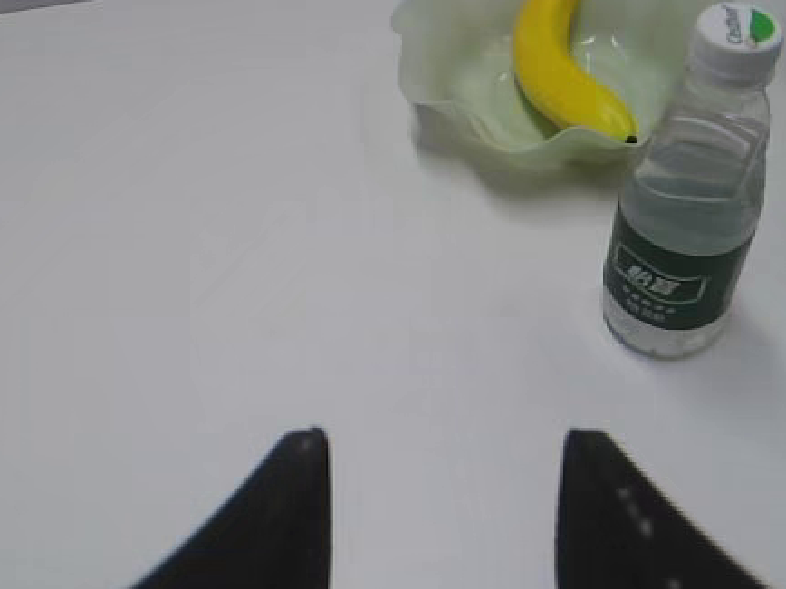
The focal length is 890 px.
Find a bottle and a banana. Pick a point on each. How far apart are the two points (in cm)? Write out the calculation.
Bottle: at (687, 216), depth: about 33.5 cm
Banana: at (558, 35), depth: about 54.9 cm
Difference in the image plane: about 12.2 cm
Depth difference = 54.9 - 33.5 = 21.4 cm
Total distance = sqrt(difference in the image plane^2 + depth difference^2) = sqrt(12.2^2 + 21.4^2) = 24.6 cm
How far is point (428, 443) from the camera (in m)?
0.390
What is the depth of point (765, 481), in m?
0.370
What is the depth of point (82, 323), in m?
0.452
